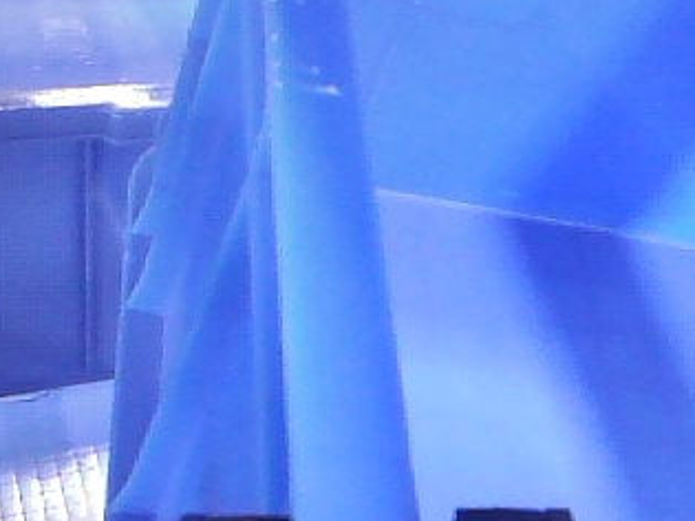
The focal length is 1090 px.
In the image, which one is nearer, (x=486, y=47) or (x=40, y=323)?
(x=486, y=47)

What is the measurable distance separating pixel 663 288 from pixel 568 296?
0.044m

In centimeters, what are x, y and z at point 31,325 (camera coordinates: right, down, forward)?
(-14.9, 3.1, 51.7)

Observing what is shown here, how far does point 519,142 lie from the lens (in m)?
0.363

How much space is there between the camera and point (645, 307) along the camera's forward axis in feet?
1.295

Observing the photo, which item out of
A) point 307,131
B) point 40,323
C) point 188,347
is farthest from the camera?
point 40,323

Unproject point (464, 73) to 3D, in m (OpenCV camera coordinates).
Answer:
(0.036, -0.058, 0.337)

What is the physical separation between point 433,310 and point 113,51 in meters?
0.330

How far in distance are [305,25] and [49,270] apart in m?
0.331

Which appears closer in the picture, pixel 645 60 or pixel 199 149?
pixel 199 149

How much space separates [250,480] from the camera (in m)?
0.176

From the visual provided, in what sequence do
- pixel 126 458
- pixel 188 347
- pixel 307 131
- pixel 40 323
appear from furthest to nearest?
pixel 40 323 > pixel 126 458 > pixel 188 347 > pixel 307 131

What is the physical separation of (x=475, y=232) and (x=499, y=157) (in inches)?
1.30

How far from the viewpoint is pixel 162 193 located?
11.96 inches

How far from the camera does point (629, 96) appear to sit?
1.139 feet

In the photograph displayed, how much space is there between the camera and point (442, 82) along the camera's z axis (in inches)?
13.40

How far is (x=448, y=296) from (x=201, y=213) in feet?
0.470

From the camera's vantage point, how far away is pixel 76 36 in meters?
0.636

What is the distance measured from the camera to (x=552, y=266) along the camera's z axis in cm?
39.1

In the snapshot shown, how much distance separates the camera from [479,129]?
361mm

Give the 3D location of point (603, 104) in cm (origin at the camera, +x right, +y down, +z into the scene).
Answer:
(8.2, -5.0, 34.8)

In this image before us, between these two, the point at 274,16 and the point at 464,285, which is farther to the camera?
the point at 464,285

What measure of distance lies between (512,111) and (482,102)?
0.42 inches
